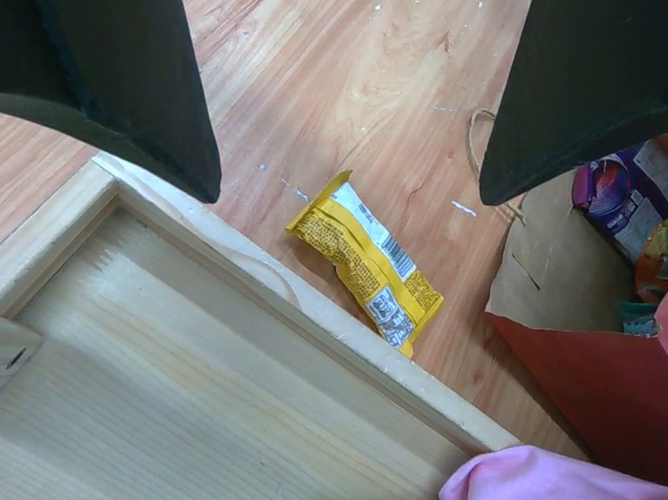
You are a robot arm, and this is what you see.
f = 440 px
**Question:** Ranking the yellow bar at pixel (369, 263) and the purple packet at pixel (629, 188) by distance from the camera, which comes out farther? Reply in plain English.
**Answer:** Of the yellow bar at pixel (369, 263) and the purple packet at pixel (629, 188), the one with the larger depth is the purple packet.

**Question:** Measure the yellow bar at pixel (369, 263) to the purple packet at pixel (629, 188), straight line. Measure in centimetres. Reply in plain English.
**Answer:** Taking depth into account, the yellow bar at pixel (369, 263) and the purple packet at pixel (629, 188) are 29.5 cm apart.

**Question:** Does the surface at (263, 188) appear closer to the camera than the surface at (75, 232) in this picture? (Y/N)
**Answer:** N.

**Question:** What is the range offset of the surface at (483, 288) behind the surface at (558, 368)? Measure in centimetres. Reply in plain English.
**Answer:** Measured from the camera, the surface at (483, 288) sits behind the surface at (558, 368) by 7.4 cm.

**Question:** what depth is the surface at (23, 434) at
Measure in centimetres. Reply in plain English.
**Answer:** From the viewpoint of this photo, the surface at (23, 434) is 21.3 cm away.

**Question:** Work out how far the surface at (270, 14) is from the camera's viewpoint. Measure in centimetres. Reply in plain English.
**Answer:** The depth of the surface at (270, 14) is 32.9 cm.

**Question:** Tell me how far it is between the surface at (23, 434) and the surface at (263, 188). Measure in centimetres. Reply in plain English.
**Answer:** The distance from the surface at (23, 434) to the surface at (263, 188) is 18.7 cm.

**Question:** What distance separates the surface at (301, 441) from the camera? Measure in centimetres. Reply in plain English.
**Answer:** The distance between the lens and the surface at (301, 441) is 26.7 cm.

